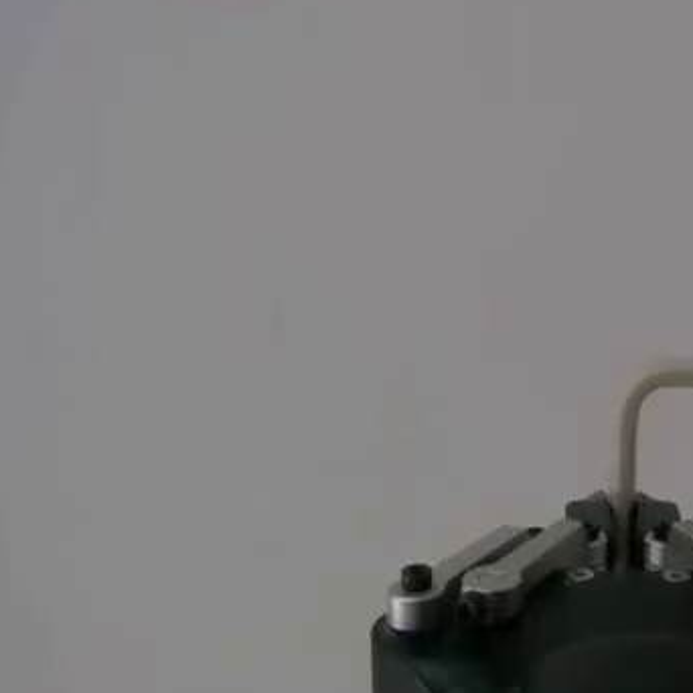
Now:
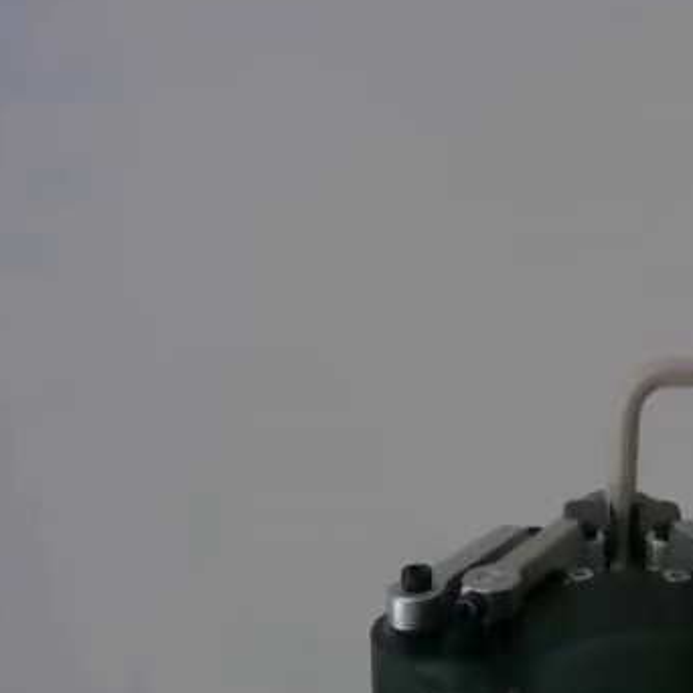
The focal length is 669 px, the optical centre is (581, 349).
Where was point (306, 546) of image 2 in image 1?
[435, 181]
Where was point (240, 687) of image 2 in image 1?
[369, 301]
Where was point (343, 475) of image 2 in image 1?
[472, 121]
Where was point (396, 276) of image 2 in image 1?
out of view
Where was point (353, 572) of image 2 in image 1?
[475, 207]
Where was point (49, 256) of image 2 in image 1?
out of view
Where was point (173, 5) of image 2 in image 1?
out of view
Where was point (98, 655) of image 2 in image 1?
[246, 268]
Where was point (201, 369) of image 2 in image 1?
[353, 19]
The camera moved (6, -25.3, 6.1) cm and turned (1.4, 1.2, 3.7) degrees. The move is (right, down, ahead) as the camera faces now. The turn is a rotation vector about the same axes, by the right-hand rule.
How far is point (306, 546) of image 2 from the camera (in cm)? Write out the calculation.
Same point in image 1: (435, 181)
Lens distortion: small
Without the rotation = (435, 181) rotated by (-1.4, -1.2, -3.7) degrees = (411, 208)
Shift in y = 208 - 546 = -338 px
Pixels from centre = 208 - 349 = -141 px
Depth = (focal length * move down - pixels from centre * move ahead) / shift = (669 * (-25.3) - (-141) * 6.1) / (-338) = (-16925.7 - (-860.1)) / (-338) = -16065.6 / (-338) = 47.5 cm
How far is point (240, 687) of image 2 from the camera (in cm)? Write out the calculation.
Same point in image 1: (369, 301)
Lens distortion: small
Without the rotation = (369, 301) rotated by (-1.4, -1.2, -3.7) degrees = (352, 331)
Shift in y = 331 - 687 = -356 px
Pixels from centre = 331 - 349 = -18 px
Depth = (focal length * move down - pixels from centre * move ahead) / shift = (669 * (-25.3) - (-18) * 6.1) / (-356) = (-16925.7 - (-109.8)) / (-356) = -16815.9 / (-356) = 47.2 cm
